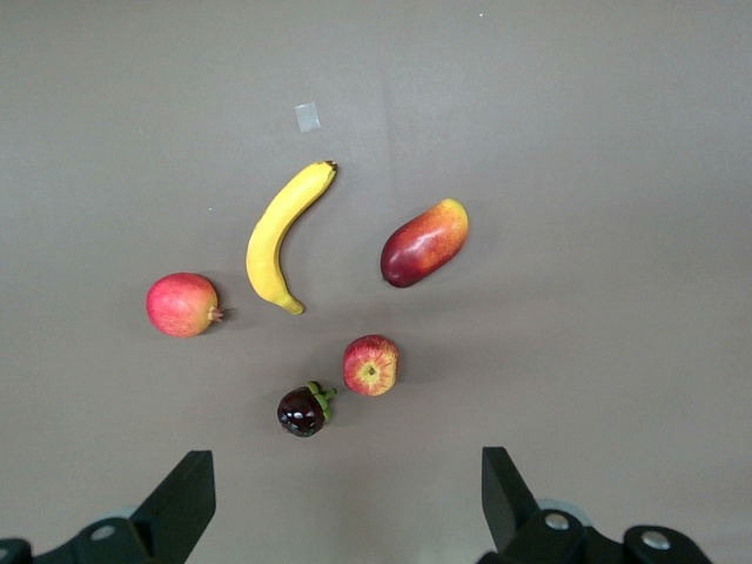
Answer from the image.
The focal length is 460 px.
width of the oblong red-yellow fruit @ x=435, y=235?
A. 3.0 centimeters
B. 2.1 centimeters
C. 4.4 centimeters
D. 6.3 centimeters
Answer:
D. 6.3 centimeters
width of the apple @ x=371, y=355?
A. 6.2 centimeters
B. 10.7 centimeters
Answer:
A. 6.2 centimeters
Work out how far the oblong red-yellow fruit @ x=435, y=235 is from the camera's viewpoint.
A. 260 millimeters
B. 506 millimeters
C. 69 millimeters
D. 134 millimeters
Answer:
B. 506 millimeters
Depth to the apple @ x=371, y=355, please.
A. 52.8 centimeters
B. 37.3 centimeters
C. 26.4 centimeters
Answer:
A. 52.8 centimeters
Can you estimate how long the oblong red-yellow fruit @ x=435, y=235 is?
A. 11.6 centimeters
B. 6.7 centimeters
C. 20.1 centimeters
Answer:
A. 11.6 centimeters
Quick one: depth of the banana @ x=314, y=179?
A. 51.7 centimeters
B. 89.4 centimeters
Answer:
A. 51.7 centimeters
